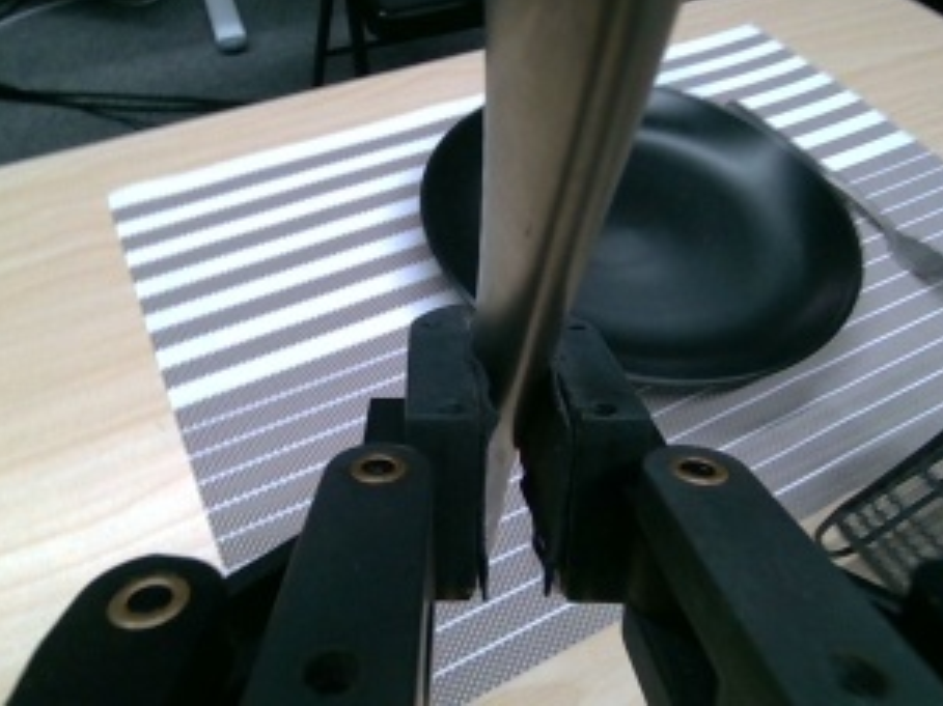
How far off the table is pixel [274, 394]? 0.0 cm
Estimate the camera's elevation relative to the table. 24.9 cm
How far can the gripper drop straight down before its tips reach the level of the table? 15.4 cm
